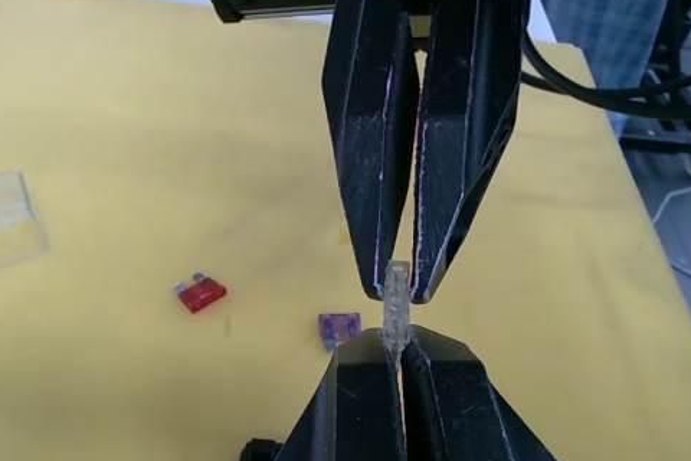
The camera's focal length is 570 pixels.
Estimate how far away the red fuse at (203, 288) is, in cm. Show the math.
Real size ≈ 1.7 cm
Edges: (181, 302), (216, 281)
Apparent size = √((216 − 181)² + (302 − 281)²) = 41 px
Depth = focal length × real size ÷ apparent size = 570 × 1.7 ÷ 41 = 23.6 cm
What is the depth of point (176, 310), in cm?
24.5
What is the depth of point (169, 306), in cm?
24.6
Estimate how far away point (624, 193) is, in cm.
32.6
